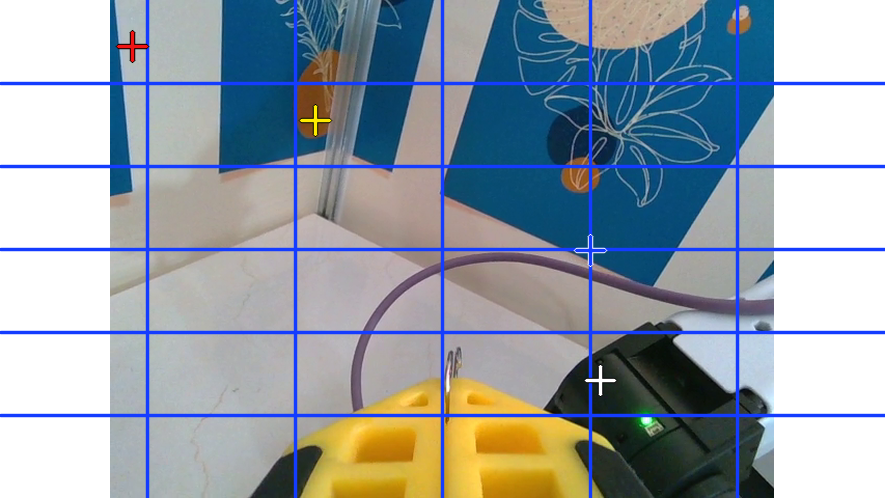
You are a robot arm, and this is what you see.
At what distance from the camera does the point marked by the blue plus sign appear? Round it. 72cm
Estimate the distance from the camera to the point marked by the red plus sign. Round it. 44cm
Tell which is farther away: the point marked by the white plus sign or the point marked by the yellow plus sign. the point marked by the yellow plus sign
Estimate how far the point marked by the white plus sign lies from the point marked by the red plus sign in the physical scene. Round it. 56cm
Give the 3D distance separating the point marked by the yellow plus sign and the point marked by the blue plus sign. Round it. 56cm
